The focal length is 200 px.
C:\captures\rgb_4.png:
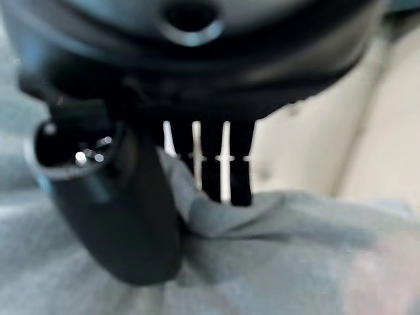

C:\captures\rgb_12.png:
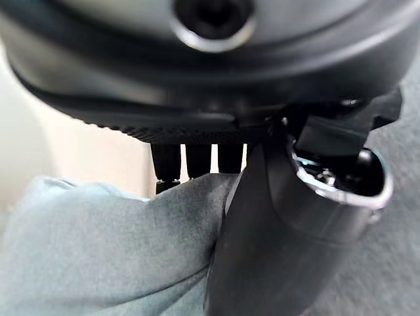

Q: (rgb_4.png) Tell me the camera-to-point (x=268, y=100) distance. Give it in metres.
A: 0.066 m from the camera.
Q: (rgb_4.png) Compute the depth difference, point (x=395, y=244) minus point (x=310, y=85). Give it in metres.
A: Point (x=395, y=244) is farther by 0.041 m.
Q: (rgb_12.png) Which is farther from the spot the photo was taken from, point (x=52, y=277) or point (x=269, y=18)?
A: Farther: point (x=52, y=277)
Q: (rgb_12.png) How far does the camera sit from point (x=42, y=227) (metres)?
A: 0.113 m or so.
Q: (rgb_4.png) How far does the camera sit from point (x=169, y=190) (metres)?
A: The camera is 0.076 m from point (x=169, y=190).
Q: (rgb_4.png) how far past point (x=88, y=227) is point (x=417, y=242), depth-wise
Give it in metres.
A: I'd say 0.038 m.
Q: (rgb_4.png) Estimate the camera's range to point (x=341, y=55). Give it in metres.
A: Depth: 0.055 m.
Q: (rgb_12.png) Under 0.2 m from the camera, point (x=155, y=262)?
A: Yep
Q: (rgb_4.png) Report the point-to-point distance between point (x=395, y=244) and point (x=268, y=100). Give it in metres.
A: I get 0.107 m.
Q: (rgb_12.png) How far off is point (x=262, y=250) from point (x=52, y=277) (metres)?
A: They're about 0.113 m apart.
